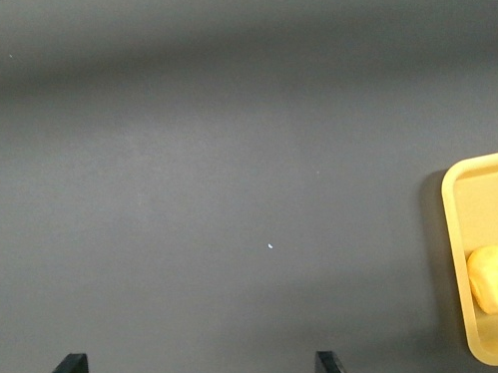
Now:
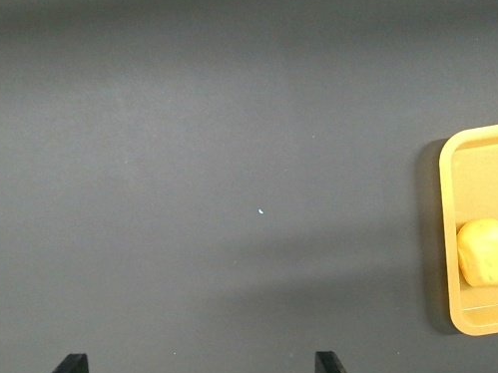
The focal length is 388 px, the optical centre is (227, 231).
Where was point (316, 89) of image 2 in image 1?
[318, 128]
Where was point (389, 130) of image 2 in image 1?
[391, 163]
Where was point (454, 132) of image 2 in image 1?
[454, 162]
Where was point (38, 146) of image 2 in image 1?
[57, 191]
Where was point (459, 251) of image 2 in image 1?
[470, 279]
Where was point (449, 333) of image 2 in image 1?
[469, 364]
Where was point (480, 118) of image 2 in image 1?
[478, 148]
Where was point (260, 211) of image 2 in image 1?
[270, 246]
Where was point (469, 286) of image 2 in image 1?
[484, 313]
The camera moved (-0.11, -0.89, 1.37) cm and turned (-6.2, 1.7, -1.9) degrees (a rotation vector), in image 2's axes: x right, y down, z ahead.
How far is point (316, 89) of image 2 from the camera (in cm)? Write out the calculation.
Same point in image 1: (318, 128)
Lens distortion: small
With the camera's turn undone = (318, 128) rotated by (6.2, -1.7, 1.9) degrees = (313, 85)
Shift in y = 85 − 89 = -4 px, too small to triangulate
Depth by eye ≈ 47.8 cm
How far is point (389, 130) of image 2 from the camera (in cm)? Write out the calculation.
Same point in image 1: (391, 163)
Lens distortion: small
With the camera's turn undone = (391, 163) rotated by (6.2, -1.7, 1.9) degrees = (384, 125)
Shift in x = 384 − 389 = -5 px, too small to triangulate
Depth by eye ≈ 48.6 cm
